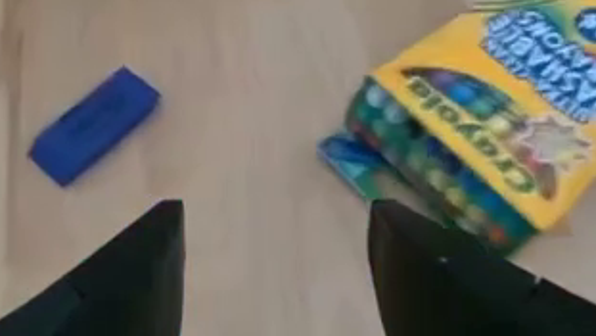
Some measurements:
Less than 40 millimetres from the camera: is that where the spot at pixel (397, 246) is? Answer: No.
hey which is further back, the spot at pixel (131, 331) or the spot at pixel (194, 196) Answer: The spot at pixel (194, 196).
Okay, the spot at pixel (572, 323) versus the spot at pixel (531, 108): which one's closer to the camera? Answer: The spot at pixel (572, 323).
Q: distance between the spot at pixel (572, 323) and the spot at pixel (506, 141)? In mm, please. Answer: 144 millimetres.
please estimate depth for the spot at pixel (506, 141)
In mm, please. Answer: 206 millimetres.
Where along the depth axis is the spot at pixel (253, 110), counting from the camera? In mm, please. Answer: 237 millimetres.
